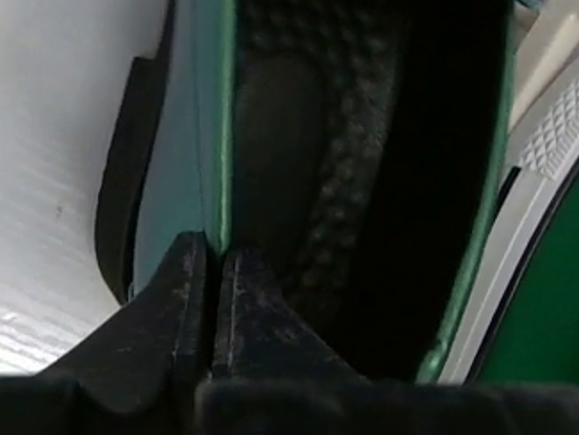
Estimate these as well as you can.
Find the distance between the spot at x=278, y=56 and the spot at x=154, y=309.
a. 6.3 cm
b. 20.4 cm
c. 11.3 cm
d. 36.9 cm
c
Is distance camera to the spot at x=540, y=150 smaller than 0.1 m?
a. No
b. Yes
a
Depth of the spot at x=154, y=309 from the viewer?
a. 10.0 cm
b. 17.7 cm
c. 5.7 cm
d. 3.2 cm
a
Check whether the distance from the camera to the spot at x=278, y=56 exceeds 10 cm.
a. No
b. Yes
b
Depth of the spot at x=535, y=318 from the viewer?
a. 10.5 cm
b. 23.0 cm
b
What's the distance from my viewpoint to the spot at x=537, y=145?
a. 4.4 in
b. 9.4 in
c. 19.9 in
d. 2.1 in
b
